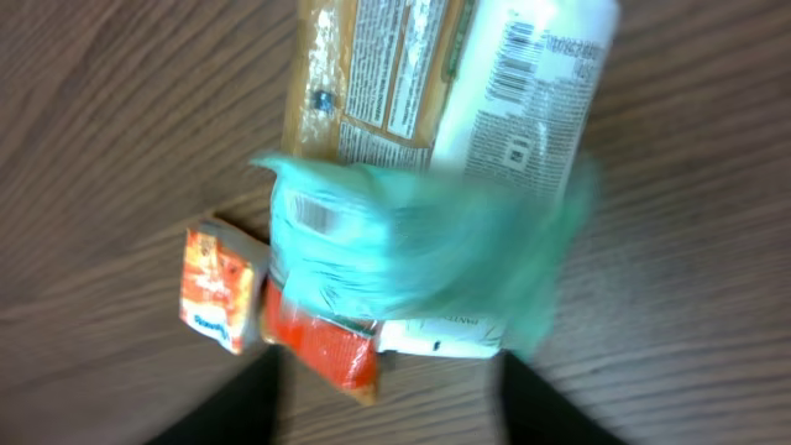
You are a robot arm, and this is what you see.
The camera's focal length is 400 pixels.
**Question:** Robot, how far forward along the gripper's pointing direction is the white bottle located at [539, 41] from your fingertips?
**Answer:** 75 millimeters.

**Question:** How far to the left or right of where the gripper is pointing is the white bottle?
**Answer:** 49 millimeters right.

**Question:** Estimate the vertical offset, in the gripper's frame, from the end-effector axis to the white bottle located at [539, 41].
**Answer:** 70 millimeters up.

